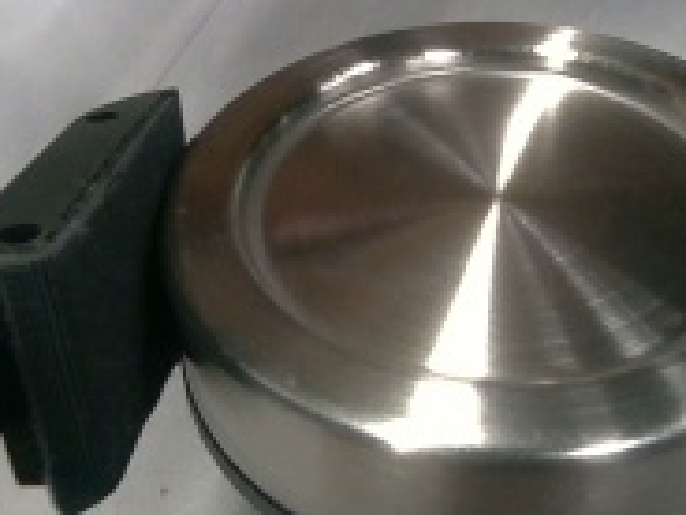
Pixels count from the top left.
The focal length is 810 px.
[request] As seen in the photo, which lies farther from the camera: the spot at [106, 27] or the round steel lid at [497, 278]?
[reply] the spot at [106, 27]
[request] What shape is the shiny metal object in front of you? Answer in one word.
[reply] Round
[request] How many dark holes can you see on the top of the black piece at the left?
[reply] There are two holes.
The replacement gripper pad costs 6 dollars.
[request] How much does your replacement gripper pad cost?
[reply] 6 dollars
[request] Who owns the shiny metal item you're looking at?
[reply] I can't tell who owns it from the photo.
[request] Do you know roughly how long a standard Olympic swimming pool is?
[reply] About 50 metres
